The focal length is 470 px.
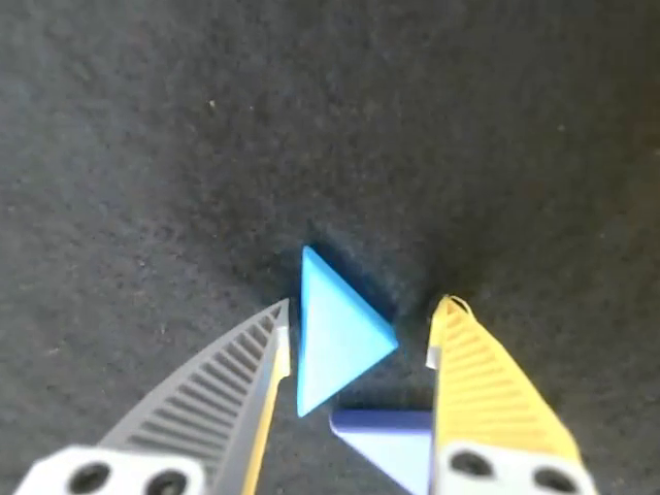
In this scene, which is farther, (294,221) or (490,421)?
(294,221)

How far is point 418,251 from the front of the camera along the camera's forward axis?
10.9cm

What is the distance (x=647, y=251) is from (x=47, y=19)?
0.136 metres

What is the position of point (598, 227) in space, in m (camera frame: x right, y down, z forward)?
(0.062, -0.003, 0.105)

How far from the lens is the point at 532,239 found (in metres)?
0.107

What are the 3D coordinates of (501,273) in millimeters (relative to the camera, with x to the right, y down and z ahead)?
(43, 7, 111)

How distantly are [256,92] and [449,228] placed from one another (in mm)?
52

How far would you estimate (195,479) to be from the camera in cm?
7.0

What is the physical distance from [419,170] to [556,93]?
1.19 inches

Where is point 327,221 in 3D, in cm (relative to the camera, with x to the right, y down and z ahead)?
(0.2, -0.5, 10.7)

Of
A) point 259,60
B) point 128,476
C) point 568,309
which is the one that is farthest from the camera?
point 568,309

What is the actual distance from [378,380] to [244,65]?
8.4 cm

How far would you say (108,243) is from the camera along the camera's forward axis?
110 millimetres

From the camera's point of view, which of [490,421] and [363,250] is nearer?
[490,421]

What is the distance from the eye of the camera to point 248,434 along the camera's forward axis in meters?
0.087

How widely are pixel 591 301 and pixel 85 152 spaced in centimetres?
12.1

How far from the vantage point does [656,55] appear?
91 millimetres

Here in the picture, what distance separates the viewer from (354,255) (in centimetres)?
11.0

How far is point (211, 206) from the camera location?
0.106 metres

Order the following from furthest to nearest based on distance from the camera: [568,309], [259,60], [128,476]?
[568,309] → [259,60] → [128,476]

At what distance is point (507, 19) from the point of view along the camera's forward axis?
0.089m
